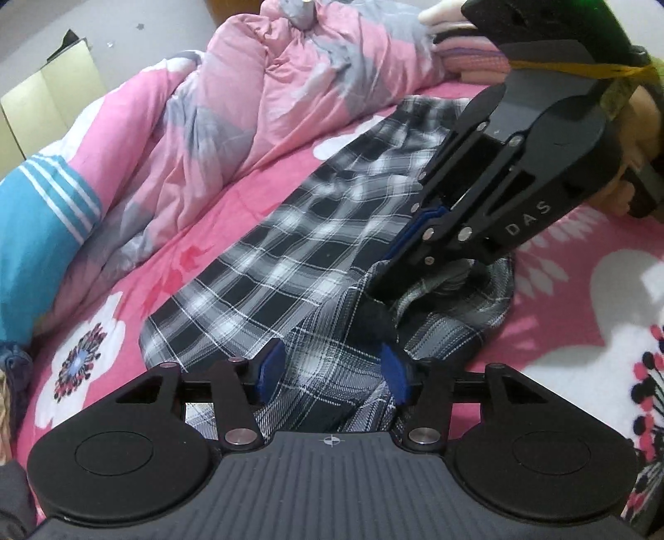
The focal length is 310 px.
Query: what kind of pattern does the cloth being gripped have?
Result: a plaid check pattern
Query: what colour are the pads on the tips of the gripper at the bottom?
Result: the pads on the tips are dark blue.
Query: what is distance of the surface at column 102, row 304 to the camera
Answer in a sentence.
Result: The surface at column 102, row 304 sits about 16.0 inches away.
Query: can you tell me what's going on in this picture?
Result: two black grippers, one of them held by a hand, are handling a checked cloth on a bed with a pink flowery sheet, with a bunched-up blanket and some folded fabric behind.
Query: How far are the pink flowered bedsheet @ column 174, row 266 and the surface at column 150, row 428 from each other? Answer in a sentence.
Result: They're about 15.5 inches apart.
